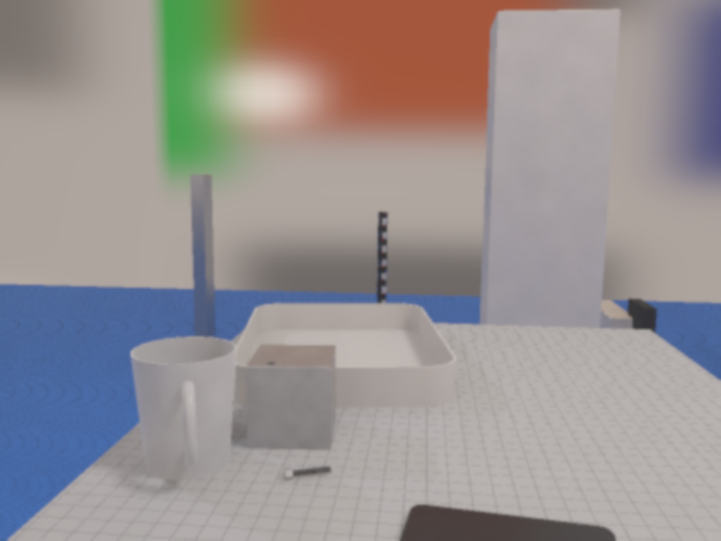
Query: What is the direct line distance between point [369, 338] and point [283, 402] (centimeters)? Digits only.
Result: 41.3
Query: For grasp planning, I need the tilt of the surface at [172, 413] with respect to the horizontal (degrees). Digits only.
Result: 85
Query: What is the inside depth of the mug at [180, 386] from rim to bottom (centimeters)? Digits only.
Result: 10.1
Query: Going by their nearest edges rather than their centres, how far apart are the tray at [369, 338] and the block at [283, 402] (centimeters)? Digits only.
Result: 3.0
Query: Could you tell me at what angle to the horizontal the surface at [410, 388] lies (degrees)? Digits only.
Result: 90
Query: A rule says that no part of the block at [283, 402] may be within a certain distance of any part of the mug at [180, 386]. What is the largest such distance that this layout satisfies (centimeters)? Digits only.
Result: 1.3
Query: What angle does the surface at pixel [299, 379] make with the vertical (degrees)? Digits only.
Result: 0
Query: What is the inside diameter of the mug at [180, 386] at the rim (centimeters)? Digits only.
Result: 8.6
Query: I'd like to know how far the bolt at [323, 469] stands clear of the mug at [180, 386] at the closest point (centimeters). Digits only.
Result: 5.6
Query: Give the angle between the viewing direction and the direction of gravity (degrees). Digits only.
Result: 81
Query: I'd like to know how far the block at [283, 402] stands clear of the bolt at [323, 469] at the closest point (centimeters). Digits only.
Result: 4.7
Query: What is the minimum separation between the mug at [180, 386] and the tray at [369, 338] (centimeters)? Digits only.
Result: 10.2
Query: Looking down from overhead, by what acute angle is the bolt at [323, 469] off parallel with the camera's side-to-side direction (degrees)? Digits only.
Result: 16
